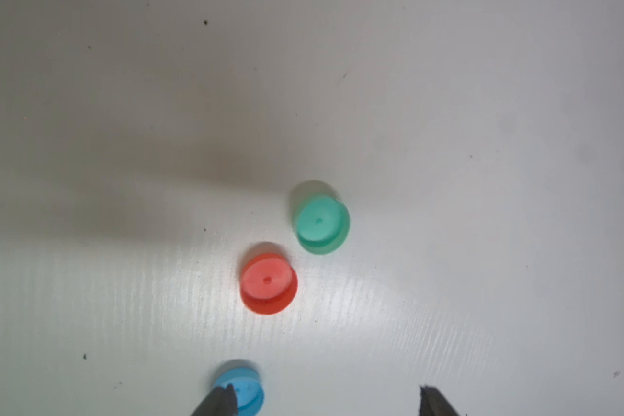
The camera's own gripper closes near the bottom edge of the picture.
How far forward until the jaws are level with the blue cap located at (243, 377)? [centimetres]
4.5 cm
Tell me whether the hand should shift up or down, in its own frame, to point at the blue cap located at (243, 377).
down
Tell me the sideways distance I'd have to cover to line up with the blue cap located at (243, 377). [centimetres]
left 4.0 cm
